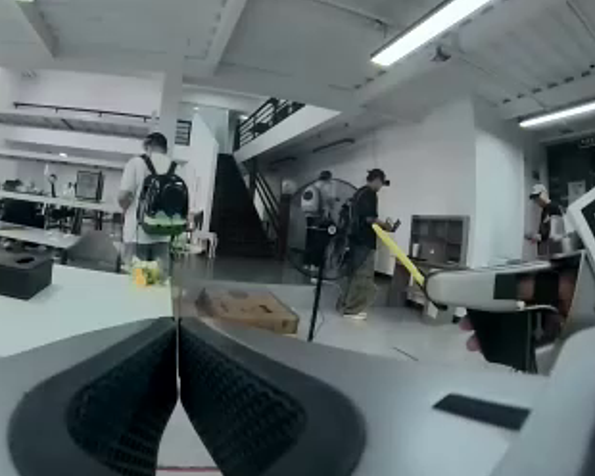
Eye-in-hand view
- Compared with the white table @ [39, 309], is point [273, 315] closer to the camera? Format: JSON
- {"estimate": false}
